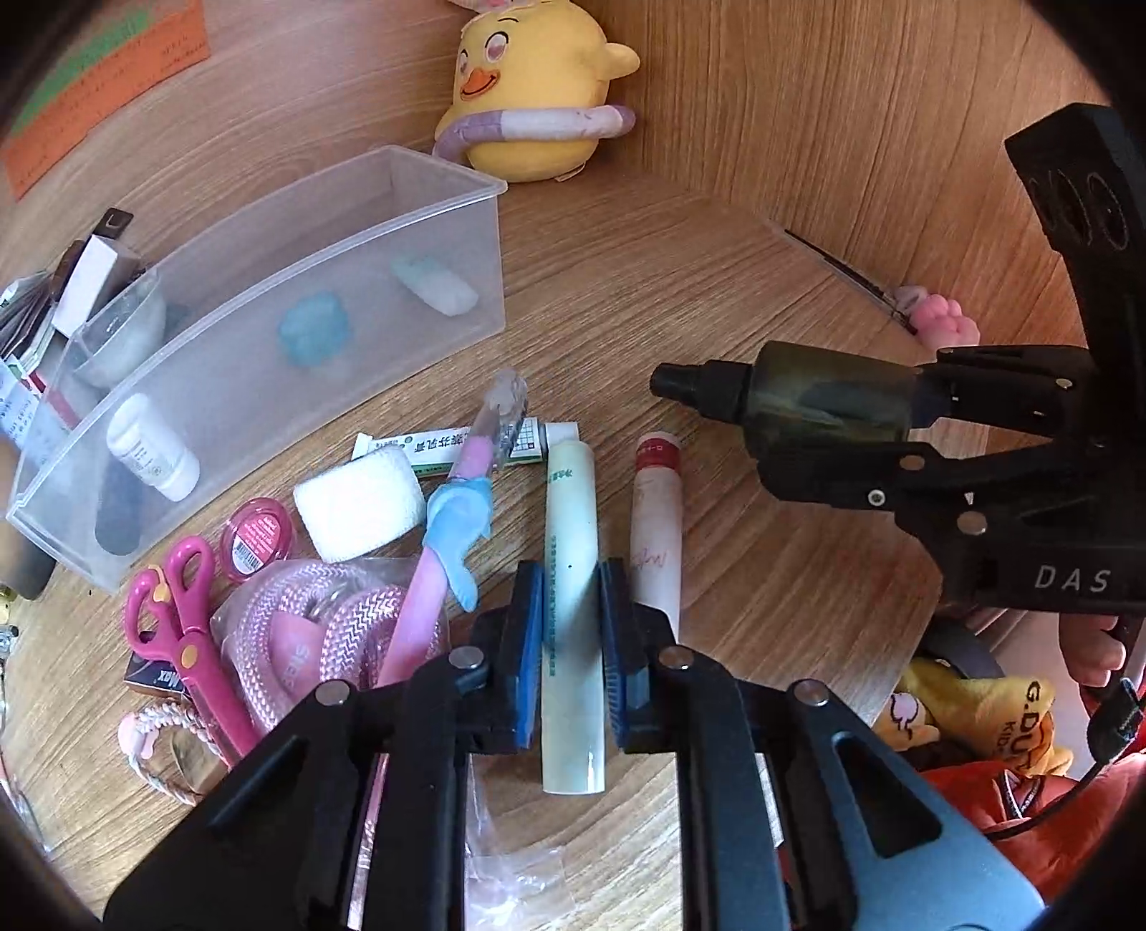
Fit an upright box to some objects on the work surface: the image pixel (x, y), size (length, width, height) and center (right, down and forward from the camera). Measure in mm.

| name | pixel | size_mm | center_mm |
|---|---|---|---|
| white sponge | [355, 508] | [36, 23, 39] | [-59, 18, 123] |

